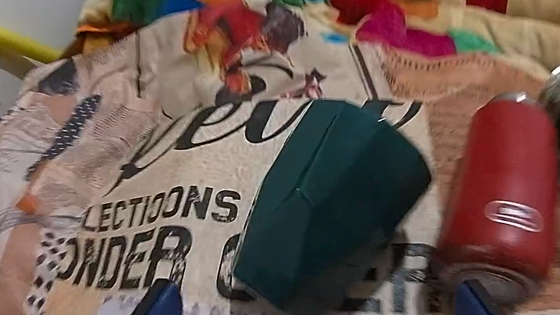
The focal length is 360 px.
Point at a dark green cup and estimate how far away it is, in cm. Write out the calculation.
Location: (331, 198)
Edge pixels: (268, 301), (385, 121)
Apparent span = sqrt((385 - 268)^2 + (301 - 121)^2) = 215 px
True span: about 8.6 cm
Depth = focal length * true span / apparent span = 360 * 8.6 / 215 = 14.4 cm
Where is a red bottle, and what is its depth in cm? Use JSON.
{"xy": [501, 195], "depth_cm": 14.4}
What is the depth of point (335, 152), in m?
0.141
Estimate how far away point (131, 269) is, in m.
0.197
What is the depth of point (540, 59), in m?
0.479
